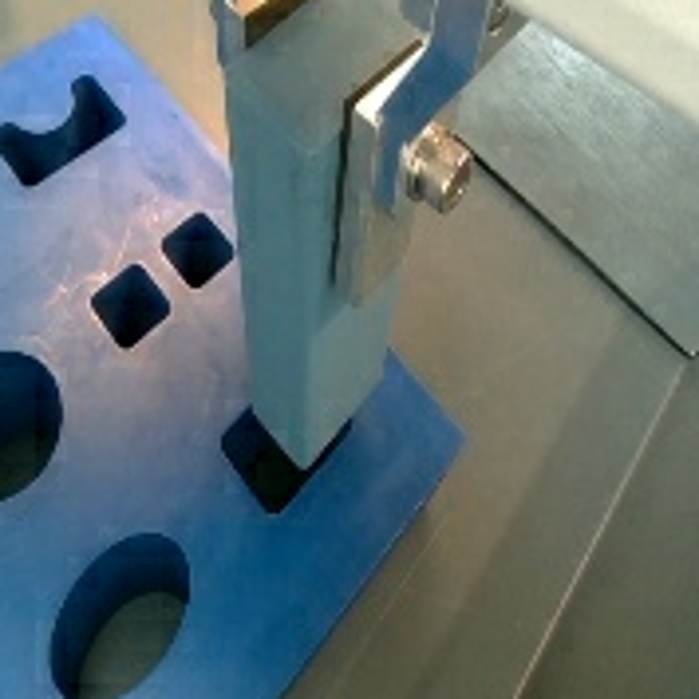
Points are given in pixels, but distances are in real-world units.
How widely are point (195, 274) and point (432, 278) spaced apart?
12.4 cm

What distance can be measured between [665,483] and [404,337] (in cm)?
12.0

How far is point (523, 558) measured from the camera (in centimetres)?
27.2

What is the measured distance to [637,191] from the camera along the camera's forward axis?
0.342 m

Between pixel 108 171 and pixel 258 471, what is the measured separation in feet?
0.372

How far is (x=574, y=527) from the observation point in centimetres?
28.4

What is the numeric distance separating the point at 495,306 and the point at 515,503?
0.081 meters

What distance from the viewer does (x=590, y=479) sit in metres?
0.296

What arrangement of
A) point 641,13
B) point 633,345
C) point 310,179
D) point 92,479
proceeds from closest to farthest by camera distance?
point 641,13, point 310,179, point 92,479, point 633,345

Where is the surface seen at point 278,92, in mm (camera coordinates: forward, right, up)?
(121, -14, 38)

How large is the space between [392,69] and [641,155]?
0.262m

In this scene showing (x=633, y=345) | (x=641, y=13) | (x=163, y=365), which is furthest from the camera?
(x=633, y=345)

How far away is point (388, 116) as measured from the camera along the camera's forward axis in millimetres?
111

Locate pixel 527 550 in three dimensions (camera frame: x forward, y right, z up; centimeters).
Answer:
(27.4, 7.5, -6.4)

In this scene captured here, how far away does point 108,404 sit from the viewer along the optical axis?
0.207 m

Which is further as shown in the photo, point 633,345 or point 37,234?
point 633,345

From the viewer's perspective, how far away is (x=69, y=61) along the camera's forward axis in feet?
0.883

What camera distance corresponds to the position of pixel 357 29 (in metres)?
0.130

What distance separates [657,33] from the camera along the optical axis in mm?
64

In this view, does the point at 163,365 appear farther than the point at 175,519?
Yes

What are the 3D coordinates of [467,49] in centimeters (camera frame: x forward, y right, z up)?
(9.8, 1.8, 3.5)

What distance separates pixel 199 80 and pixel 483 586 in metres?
0.254

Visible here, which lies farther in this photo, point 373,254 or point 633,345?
point 633,345
